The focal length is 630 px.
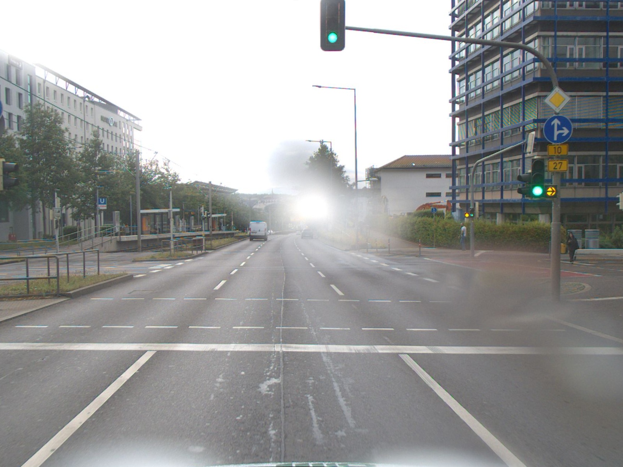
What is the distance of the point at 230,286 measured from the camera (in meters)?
17.1

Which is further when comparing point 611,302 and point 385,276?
point 385,276

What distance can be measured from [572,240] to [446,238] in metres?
13.6

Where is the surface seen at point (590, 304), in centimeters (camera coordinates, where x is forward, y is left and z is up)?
(1314, -575, -139)

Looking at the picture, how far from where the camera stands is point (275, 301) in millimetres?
13515

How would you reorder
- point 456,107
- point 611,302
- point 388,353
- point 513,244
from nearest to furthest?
point 388,353
point 611,302
point 513,244
point 456,107

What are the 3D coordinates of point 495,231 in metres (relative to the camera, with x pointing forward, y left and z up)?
(40.67, -11.79, 0.11)

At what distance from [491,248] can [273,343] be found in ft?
110

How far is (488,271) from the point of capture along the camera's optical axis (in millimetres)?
24757

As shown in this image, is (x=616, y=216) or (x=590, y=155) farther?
(x=616, y=216)

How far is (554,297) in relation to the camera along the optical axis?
14.1m

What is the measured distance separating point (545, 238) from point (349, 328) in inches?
1236

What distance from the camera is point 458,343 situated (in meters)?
8.84

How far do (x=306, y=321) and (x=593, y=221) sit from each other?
39.8 metres

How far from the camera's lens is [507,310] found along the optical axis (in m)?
12.5

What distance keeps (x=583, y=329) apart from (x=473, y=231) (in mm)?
32998

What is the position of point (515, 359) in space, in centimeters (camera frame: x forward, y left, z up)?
(779, -250, -147)

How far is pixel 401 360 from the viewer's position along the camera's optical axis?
7539mm

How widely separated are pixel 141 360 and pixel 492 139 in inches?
1864

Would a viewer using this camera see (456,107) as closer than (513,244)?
No

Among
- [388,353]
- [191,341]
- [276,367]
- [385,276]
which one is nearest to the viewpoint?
[276,367]

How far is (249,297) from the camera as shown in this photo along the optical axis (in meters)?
14.4

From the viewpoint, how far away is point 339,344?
8.57m
